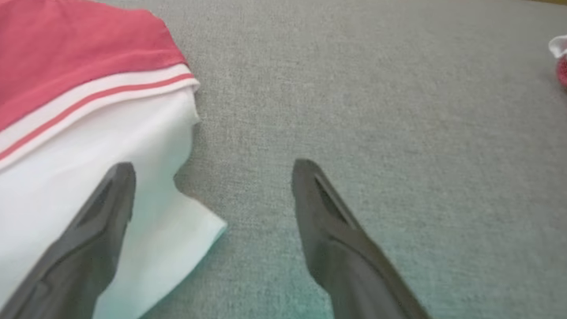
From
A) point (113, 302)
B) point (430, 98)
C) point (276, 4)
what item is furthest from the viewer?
point (276, 4)

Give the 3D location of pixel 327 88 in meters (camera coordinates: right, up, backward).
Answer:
(0.021, 0.035, -0.199)

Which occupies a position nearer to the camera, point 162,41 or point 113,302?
point 113,302

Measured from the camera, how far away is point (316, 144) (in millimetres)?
170

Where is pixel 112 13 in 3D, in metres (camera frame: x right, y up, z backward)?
(-0.086, 0.075, -0.183)

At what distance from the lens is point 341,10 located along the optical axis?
0.273 metres

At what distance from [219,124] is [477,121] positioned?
0.396 ft

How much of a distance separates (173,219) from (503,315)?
0.108 m

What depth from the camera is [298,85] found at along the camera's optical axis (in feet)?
0.646

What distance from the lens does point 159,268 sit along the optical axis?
0.119 meters

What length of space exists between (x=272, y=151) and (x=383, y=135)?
52 millimetres

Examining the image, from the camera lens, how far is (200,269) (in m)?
0.124

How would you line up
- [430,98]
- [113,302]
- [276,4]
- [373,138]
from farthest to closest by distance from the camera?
[276,4] → [430,98] → [373,138] → [113,302]

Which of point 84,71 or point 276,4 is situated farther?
point 276,4

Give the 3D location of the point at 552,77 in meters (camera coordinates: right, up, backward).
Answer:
(0.148, 0.046, -0.244)

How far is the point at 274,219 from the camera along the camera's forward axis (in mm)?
141

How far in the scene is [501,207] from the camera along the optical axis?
0.165 meters

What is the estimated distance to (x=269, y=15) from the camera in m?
0.250

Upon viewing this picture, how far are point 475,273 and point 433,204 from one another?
0.028 meters

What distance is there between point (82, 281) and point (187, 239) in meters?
0.058

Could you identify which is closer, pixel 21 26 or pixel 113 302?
pixel 113 302

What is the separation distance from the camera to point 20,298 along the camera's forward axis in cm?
6.2

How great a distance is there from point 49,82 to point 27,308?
4.77 inches
